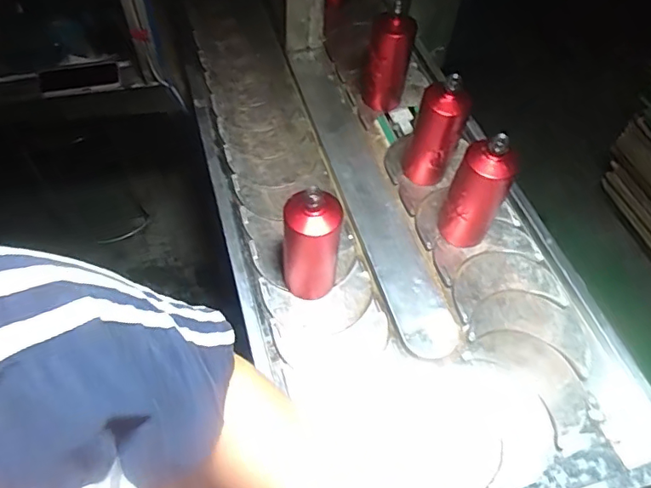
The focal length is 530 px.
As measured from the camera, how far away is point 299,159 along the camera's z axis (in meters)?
1.036

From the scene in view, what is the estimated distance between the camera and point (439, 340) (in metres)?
0.816

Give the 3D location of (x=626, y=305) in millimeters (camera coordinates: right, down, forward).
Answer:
(988, 202, 1752)

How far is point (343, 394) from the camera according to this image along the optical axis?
78.8 centimetres

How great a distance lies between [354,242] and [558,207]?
4.581ft

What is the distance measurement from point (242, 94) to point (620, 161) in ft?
4.387

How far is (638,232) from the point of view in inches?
69.89

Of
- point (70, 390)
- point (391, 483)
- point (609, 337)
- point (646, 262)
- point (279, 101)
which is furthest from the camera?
point (646, 262)

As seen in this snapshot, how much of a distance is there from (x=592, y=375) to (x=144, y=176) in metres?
1.505

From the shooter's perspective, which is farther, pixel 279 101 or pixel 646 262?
pixel 646 262

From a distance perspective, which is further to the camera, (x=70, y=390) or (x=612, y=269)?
(x=612, y=269)

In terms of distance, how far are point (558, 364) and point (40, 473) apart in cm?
78.1

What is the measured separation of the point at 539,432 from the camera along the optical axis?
74.7 cm

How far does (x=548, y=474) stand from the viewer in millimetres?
724

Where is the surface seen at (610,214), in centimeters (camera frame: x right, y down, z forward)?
(101.6, -10.5, 190.4)

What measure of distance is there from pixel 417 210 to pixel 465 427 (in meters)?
0.390

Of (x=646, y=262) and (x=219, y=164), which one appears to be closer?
(x=219, y=164)

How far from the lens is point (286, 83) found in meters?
1.161

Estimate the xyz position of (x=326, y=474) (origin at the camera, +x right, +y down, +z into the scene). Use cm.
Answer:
(0.1, 32.2, 73.2)

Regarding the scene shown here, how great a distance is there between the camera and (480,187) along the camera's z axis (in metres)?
0.824

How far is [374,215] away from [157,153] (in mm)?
1126

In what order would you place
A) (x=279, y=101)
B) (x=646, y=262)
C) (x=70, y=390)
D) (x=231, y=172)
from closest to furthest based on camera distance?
(x=70, y=390)
(x=231, y=172)
(x=279, y=101)
(x=646, y=262)

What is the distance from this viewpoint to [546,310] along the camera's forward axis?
865 mm
